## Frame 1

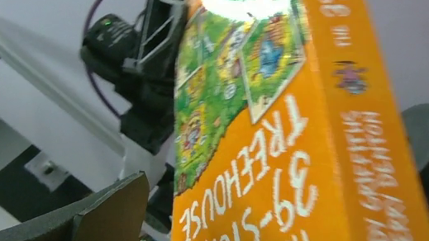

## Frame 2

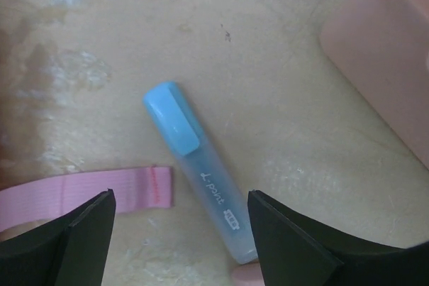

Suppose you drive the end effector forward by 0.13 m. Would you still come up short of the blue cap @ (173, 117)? No.
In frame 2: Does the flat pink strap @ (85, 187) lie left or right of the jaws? Left.
